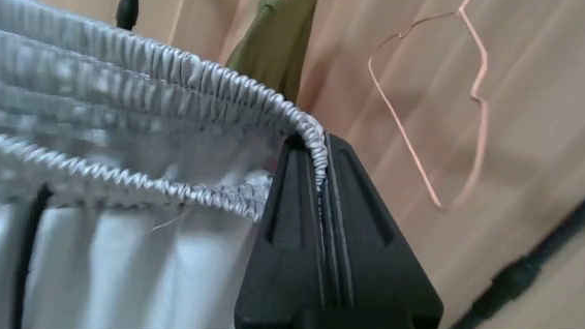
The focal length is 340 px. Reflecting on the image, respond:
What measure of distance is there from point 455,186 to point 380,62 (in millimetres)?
300

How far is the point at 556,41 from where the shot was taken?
0.556 meters

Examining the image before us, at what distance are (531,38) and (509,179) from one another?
0.263m

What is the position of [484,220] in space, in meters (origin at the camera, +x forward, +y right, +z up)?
(0.699, 0.403, -0.118)

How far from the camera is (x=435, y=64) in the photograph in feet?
2.073

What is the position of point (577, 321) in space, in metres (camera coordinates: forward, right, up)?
(0.713, 0.610, -0.335)

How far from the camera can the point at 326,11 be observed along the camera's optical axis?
0.661 metres

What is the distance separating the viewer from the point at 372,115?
0.705m

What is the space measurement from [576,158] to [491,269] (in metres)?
0.287

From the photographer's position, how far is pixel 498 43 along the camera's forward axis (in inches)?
23.02

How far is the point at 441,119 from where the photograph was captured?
2.171 ft

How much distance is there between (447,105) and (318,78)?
0.866ft

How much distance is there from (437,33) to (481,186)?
12.50 inches

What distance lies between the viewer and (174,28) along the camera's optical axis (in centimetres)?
81.8

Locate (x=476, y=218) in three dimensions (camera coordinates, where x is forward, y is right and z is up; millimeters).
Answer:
(702, 389, -114)

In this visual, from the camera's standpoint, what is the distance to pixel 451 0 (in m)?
0.583

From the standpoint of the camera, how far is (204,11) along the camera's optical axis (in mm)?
727

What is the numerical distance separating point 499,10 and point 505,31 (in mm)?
37
